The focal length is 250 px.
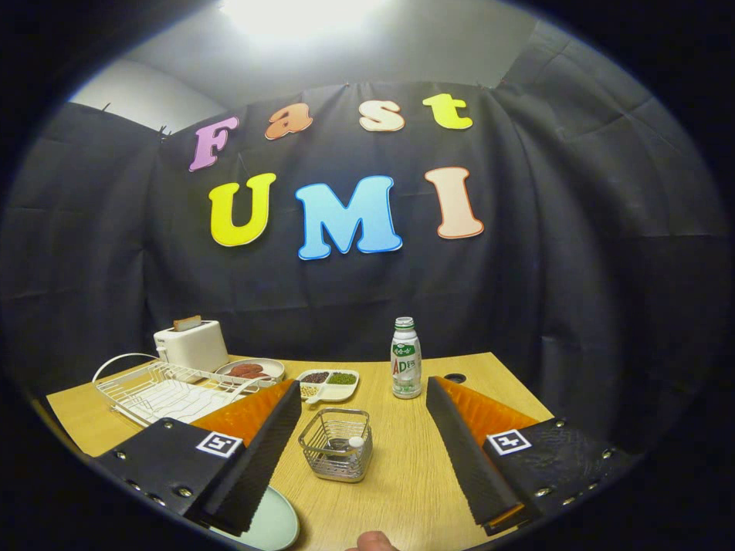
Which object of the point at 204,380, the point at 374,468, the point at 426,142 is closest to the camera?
the point at 374,468

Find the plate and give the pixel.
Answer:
(271, 525)

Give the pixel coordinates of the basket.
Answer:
(335, 445)

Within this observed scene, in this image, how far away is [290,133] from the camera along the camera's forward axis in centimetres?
82.0

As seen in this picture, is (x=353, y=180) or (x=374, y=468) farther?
(x=353, y=180)

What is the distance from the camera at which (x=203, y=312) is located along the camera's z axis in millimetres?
833

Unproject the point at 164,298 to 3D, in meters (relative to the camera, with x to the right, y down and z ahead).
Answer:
(-0.885, 0.103, 0.840)

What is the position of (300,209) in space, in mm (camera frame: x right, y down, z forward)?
(-226, -258, 814)

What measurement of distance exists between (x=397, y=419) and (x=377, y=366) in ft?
0.94

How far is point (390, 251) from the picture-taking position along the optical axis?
80.0 cm

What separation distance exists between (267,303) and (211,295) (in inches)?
9.77

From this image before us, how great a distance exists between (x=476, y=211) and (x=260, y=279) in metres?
0.79

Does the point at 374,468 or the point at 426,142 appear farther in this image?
the point at 426,142

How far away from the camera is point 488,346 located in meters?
0.78

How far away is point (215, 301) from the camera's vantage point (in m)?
0.83

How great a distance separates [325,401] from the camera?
465 millimetres

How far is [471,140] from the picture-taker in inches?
30.73

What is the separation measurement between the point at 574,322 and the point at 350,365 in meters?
0.70

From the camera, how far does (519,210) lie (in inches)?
28.85
